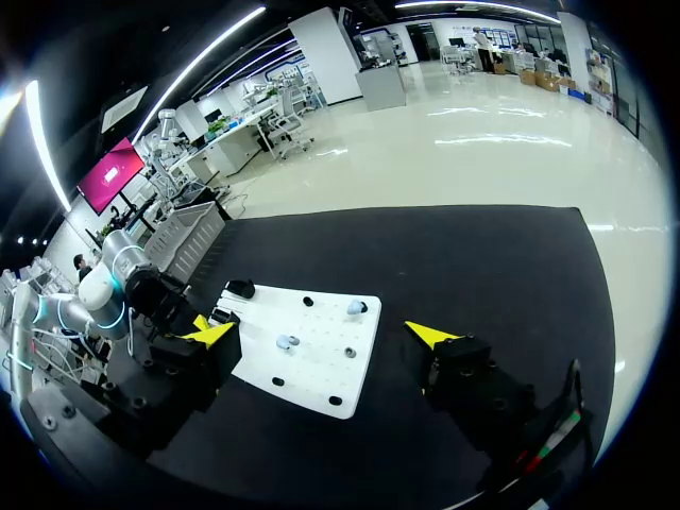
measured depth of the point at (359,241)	0.365 metres.
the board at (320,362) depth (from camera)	0.250 metres.
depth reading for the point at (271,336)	0.300 metres.
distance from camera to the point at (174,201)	2.462 metres.
